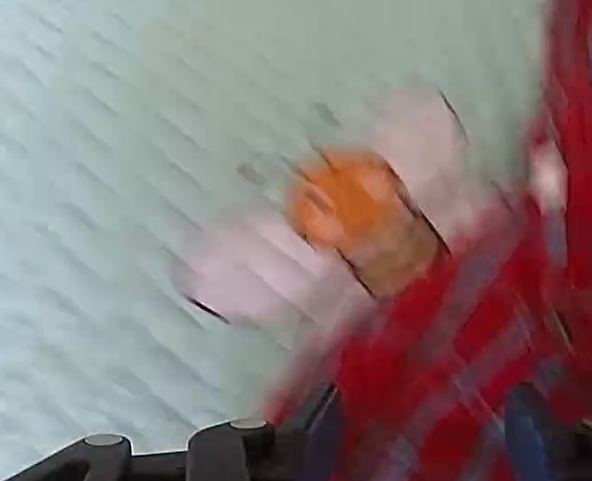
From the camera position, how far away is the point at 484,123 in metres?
0.258

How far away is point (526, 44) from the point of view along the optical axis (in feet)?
0.956

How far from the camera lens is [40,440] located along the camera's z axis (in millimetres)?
194

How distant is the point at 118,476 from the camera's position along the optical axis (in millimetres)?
89

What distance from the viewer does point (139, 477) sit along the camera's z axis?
9.6 cm

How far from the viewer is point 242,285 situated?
8.63 inches

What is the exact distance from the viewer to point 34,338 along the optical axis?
21.4cm

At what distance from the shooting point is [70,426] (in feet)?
0.645

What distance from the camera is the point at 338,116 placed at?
0.263 m
